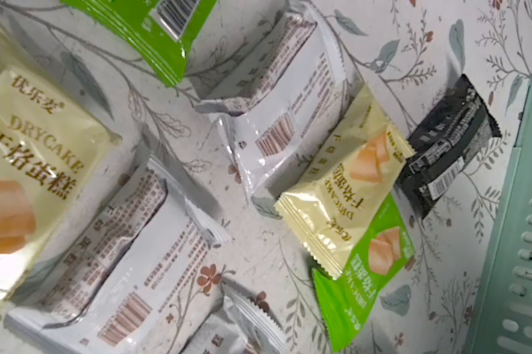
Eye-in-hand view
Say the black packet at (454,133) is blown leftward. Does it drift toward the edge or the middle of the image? the middle
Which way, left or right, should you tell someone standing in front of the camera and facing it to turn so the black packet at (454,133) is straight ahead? left
